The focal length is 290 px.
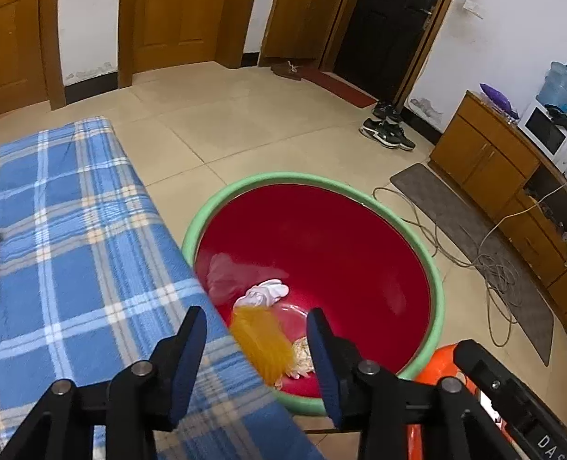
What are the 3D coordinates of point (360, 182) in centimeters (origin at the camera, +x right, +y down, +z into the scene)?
(37.1, -22.9, 131.5)

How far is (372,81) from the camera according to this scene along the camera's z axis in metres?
2.289

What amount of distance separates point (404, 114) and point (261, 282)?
226.4cm

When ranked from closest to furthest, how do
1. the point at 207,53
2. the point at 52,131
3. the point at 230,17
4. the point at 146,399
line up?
the point at 146,399 → the point at 52,131 → the point at 230,17 → the point at 207,53

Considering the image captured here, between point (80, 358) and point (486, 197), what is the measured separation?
188.4cm

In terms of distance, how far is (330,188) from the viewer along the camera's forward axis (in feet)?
1.048

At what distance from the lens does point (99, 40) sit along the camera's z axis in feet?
3.551

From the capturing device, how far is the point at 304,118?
1610 millimetres

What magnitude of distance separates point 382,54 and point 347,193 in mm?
2464

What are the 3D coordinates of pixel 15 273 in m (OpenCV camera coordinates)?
(-0.199, 0.031, 0.139)

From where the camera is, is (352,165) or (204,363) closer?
(204,363)

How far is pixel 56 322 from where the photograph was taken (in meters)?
0.134

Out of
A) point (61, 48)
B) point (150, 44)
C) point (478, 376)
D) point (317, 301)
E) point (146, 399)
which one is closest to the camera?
point (146, 399)

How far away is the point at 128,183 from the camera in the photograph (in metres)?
0.224

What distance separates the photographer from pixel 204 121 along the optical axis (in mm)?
1330

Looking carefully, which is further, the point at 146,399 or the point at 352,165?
the point at 352,165

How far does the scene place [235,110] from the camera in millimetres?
1483

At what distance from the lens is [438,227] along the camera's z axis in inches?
50.16

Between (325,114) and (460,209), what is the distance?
1.028 meters

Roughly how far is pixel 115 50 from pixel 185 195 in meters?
1.149

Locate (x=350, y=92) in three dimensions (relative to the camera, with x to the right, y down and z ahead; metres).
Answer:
(0.600, -1.202, 2.235)

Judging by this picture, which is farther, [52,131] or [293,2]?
[293,2]

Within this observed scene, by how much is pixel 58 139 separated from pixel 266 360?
390 millimetres
